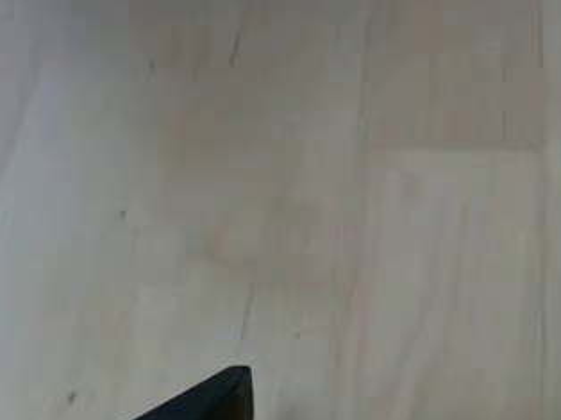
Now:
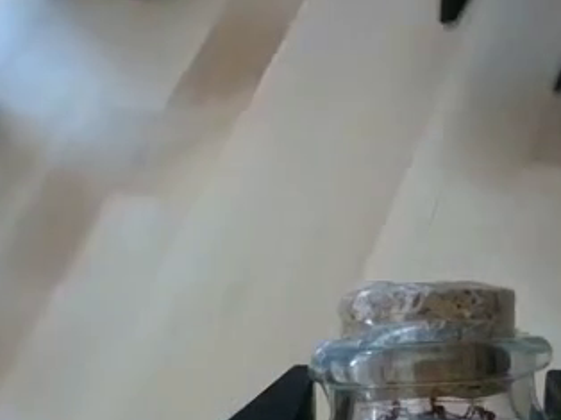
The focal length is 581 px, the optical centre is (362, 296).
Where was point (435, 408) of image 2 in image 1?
moved
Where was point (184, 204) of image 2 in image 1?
out of view
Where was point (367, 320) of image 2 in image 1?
moved
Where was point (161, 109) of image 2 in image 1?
out of view
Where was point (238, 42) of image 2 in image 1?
out of view
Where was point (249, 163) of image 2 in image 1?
out of view
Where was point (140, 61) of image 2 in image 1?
out of view
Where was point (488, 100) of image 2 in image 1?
out of view
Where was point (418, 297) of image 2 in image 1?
moved
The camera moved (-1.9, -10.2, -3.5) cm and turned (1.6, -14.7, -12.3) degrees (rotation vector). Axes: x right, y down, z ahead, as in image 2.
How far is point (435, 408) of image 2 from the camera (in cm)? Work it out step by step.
Match in image 1: it moved, so can't triangulate
Depth ≈ 8.0 cm
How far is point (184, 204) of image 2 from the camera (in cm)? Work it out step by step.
Match in image 1: out of view, so can't triangulate
Depth ≈ 27.0 cm
